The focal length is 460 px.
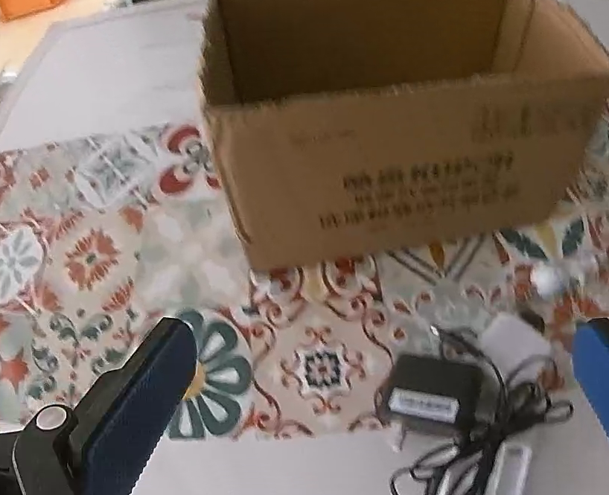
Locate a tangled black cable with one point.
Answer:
[485, 461]

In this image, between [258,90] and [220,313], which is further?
[258,90]

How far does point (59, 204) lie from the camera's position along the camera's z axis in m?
0.39

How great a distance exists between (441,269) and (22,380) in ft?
1.08

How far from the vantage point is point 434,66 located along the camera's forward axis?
35.0 cm

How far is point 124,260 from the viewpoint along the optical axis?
34.5cm

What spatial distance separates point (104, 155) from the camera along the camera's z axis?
0.41 m

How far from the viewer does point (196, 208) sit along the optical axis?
367 mm

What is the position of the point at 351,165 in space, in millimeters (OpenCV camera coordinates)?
(25, -44, 240)

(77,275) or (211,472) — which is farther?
(77,275)

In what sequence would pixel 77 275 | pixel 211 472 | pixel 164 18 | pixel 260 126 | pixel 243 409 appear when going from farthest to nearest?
pixel 164 18
pixel 77 275
pixel 243 409
pixel 211 472
pixel 260 126

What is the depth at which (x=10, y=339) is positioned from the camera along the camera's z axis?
1.029 feet

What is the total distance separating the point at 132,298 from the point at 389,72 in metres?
0.27

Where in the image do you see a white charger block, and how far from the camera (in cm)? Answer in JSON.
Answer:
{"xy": [512, 342], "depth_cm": 25.0}

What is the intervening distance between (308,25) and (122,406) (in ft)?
0.99

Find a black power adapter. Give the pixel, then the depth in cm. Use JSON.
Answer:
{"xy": [433, 396], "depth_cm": 23.4}

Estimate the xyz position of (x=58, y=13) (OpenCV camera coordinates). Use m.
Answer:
(-0.813, -0.689, 1.155)

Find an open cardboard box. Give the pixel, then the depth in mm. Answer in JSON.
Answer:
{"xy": [405, 148], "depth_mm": 233}

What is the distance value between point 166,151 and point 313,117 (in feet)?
0.79

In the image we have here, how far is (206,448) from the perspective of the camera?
0.27 metres

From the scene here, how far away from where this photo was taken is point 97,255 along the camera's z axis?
0.35m
